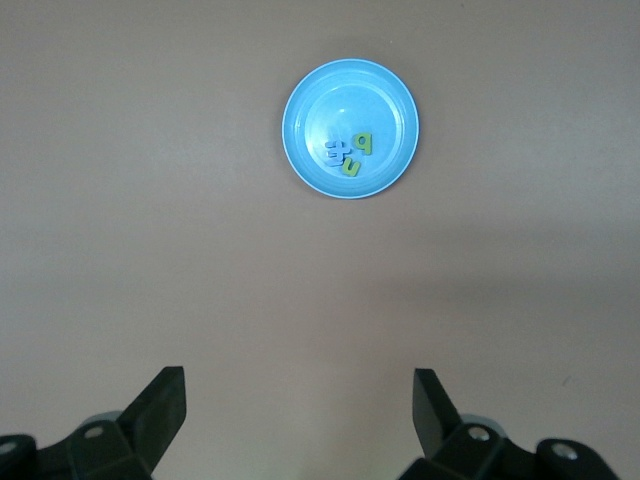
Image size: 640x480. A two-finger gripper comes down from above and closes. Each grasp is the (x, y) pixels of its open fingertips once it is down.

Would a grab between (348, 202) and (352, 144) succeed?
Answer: Yes

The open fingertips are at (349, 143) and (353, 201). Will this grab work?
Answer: Yes

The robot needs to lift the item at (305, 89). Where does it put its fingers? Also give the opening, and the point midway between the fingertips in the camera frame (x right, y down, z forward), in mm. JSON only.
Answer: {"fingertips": [[318, 152], [364, 148]], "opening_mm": 71, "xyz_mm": [28, -143, 590]}

